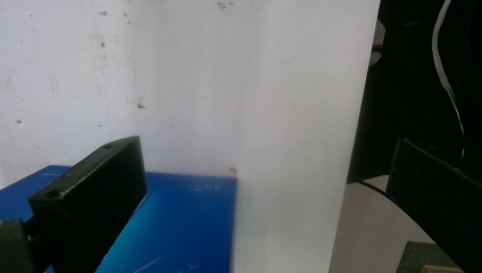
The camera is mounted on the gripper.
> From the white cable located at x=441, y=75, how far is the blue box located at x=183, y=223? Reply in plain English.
About 40.0 cm apart.
